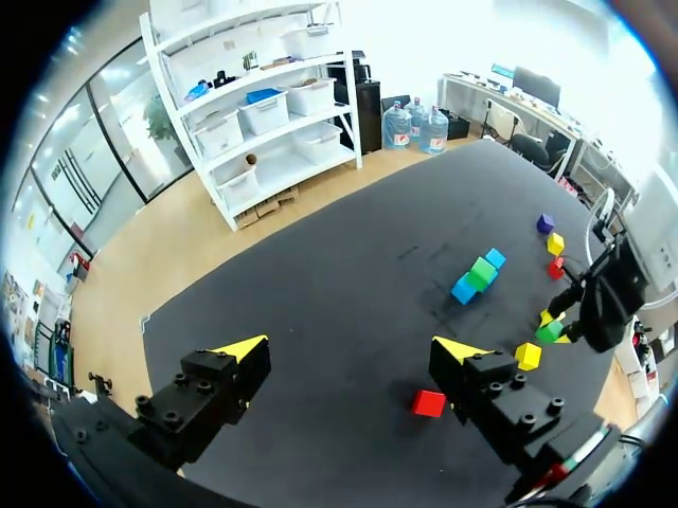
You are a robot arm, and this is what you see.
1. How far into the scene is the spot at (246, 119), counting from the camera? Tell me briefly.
Estimated at 1.039 m.
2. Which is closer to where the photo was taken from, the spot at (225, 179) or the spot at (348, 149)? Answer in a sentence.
Pretty sure it's the spot at (225, 179).
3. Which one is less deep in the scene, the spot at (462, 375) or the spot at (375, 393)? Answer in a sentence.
The spot at (462, 375) is nearer.
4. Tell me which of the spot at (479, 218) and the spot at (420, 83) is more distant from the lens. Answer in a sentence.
My answer is the spot at (420, 83).
